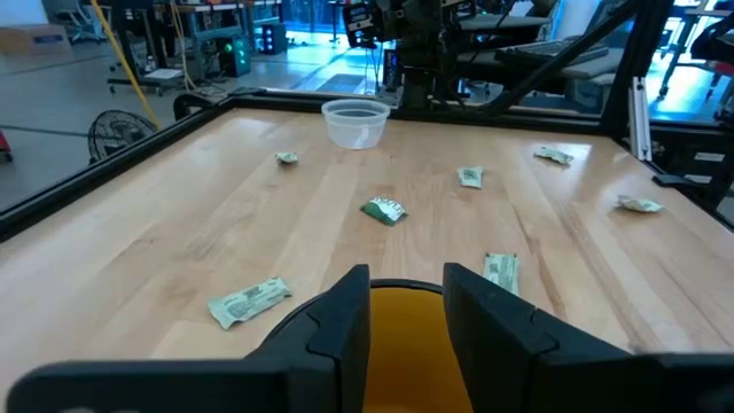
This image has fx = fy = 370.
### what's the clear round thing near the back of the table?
it's an empty-looking clear plastic tub.

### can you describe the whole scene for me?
a black two-fingered gripper is over a light wooden table with several small green and pale green packets scattered on it and a clear plastic tub near the back. there's a round orange-yellow surface with a dark rim right by the fingers. behind the table is a workspace with chairs, a fan, a keyboard and other equipment.

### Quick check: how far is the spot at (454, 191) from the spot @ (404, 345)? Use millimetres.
approximately 315 mm

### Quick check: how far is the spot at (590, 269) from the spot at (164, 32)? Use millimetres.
approximately 5305 mm

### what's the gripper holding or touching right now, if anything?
nothing that i can see

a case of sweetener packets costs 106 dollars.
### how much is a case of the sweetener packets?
106 dollars

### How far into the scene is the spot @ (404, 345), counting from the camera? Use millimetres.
approximately 176 mm

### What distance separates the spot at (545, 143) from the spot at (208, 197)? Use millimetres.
approximately 537 mm

